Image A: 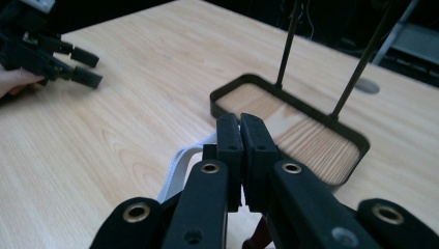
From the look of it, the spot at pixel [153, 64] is 421 mm from the camera.
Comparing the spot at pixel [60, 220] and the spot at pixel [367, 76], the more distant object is the spot at pixel [367, 76].
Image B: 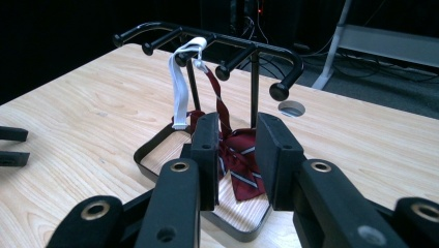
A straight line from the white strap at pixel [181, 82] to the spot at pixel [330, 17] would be 1877 mm long.
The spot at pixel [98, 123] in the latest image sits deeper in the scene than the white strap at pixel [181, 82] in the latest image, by 215 mm.
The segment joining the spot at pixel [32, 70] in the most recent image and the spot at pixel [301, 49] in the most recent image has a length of 1890 mm.
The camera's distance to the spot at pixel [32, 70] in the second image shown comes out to 1069 mm.
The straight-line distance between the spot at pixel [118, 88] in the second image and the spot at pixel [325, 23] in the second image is 1754 mm.
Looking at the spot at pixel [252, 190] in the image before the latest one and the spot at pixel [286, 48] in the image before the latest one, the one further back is the spot at pixel [286, 48] in the image before the latest one.
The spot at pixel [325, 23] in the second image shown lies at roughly 1733 mm from the camera.
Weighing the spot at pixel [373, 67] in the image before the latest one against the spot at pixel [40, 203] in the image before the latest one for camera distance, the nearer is the spot at pixel [40, 203] in the image before the latest one.
